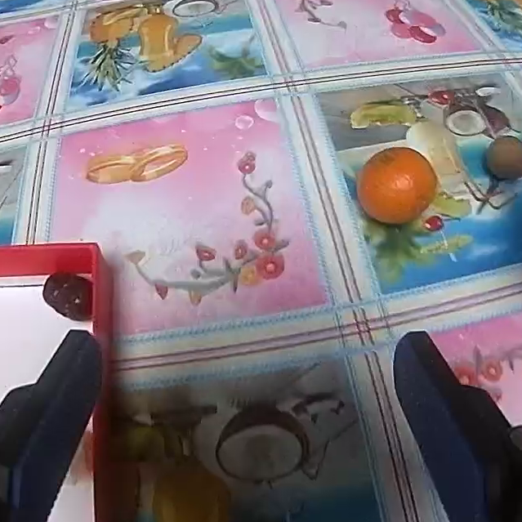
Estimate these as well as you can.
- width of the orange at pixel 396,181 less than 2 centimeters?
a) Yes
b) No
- b)
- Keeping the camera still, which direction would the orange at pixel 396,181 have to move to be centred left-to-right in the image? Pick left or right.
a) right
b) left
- b)
